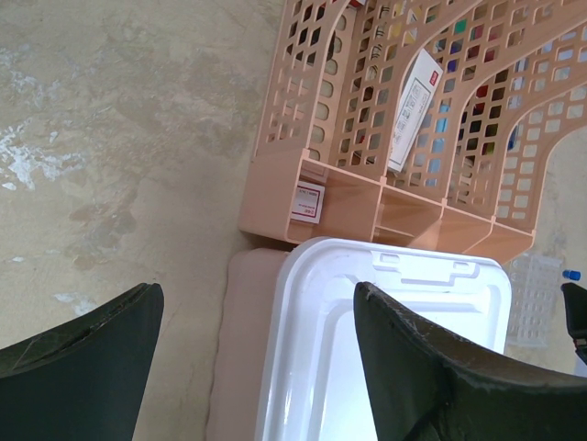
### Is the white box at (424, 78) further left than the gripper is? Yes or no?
no

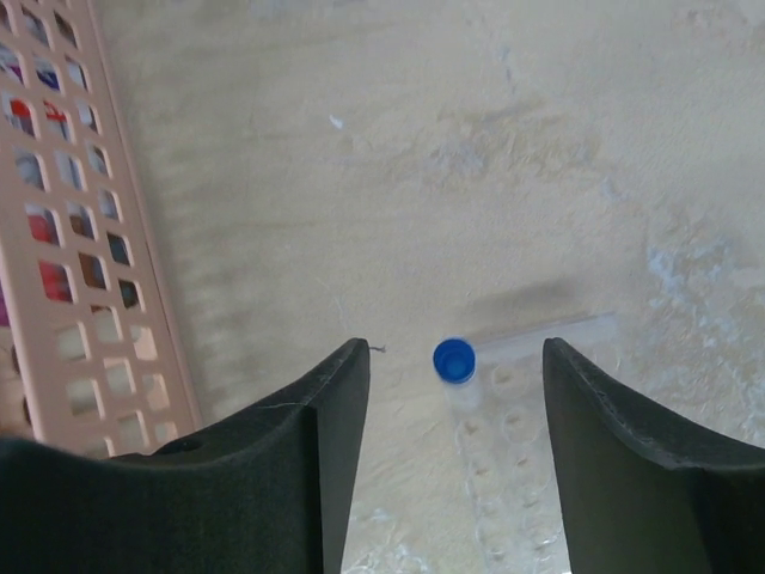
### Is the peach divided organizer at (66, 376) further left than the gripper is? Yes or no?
yes

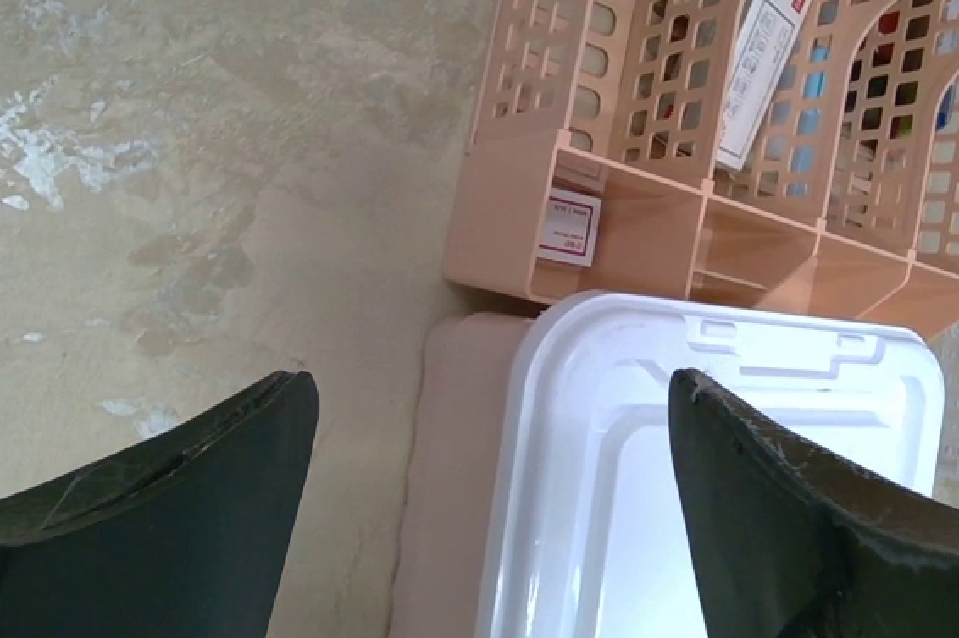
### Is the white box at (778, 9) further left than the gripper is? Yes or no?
no

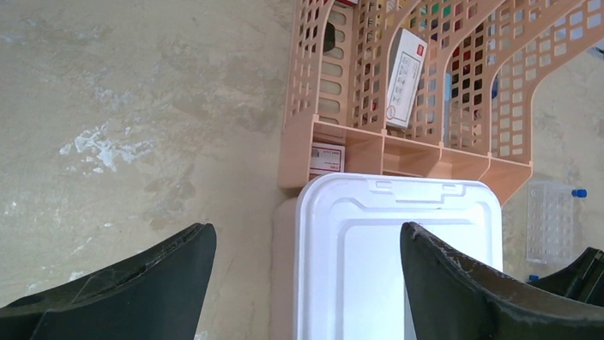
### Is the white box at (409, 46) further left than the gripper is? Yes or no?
no

